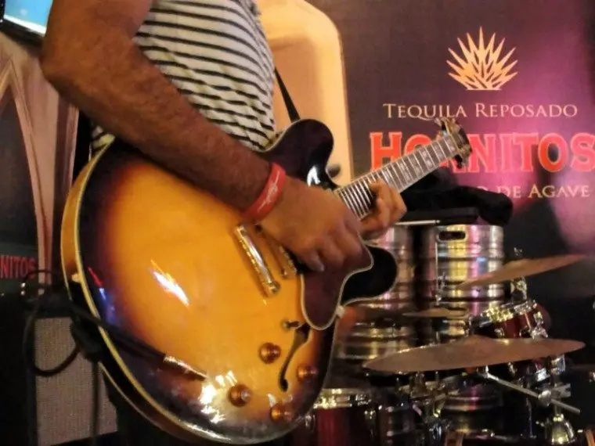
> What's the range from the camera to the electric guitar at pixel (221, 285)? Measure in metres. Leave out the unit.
1.91
